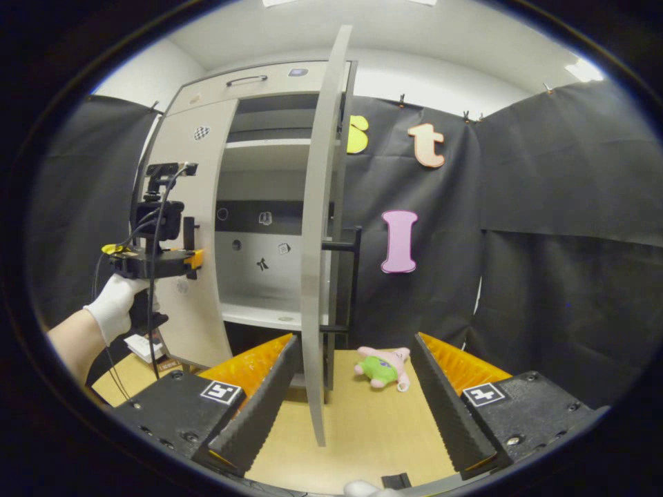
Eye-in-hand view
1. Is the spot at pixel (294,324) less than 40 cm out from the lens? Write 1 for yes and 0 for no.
0
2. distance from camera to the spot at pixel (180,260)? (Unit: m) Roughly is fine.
0.33 m
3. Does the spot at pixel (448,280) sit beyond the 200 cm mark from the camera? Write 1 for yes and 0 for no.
0
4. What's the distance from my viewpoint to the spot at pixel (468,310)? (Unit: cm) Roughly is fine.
99 cm
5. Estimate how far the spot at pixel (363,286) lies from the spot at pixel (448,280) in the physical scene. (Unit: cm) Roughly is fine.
44 cm
